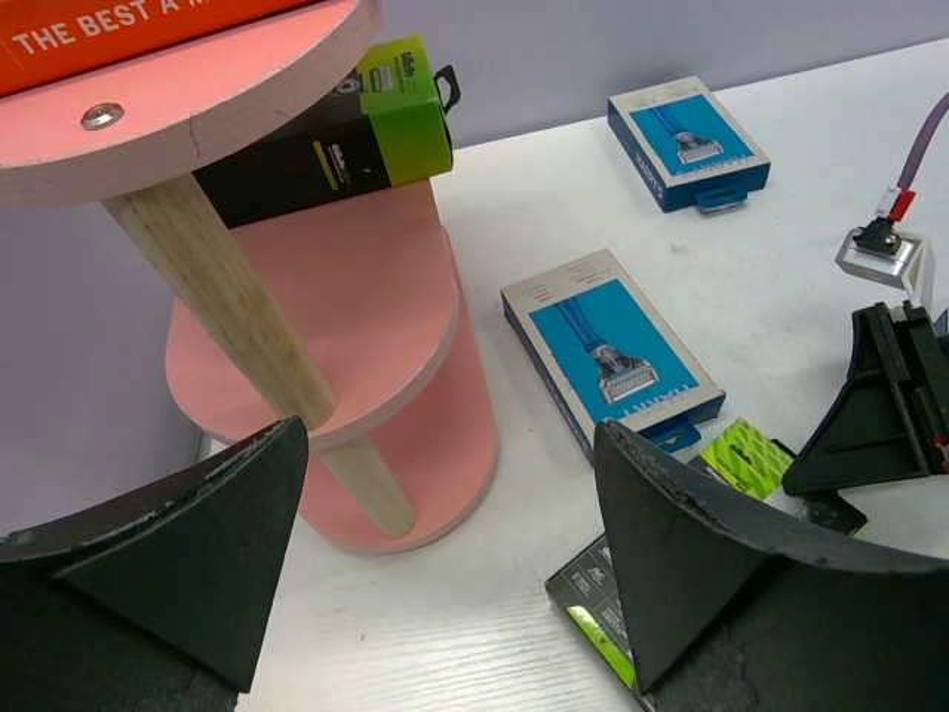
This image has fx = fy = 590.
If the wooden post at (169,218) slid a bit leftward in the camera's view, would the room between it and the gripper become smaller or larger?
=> Larger
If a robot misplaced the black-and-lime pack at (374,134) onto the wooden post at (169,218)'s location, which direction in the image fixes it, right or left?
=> Right
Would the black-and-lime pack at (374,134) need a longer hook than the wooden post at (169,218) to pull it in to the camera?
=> Yes
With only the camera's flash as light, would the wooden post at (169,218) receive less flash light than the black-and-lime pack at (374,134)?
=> No
